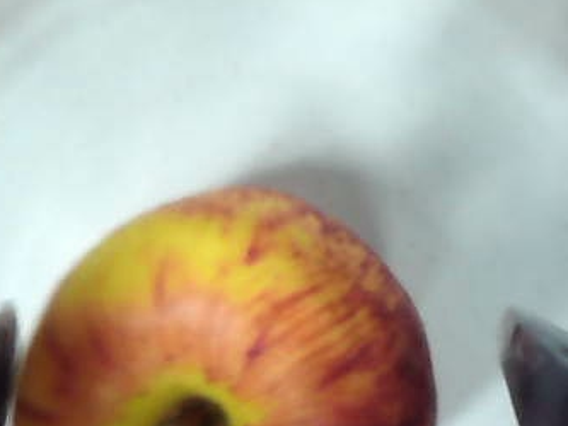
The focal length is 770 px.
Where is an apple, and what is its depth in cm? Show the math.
Location: (226, 375)
Edges: (17, 390), (434, 390)
Apparent span = 434 - 17 = 417 px
True span ≈ 6.1 cm
Depth = focal length × true span / apparent span = 770 × 6.1 / 417 = 11.3 cm
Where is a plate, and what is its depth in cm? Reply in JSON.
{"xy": [331, 14], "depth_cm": 17.3}
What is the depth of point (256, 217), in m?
0.12
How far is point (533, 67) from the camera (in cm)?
16.3
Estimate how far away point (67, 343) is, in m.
0.11
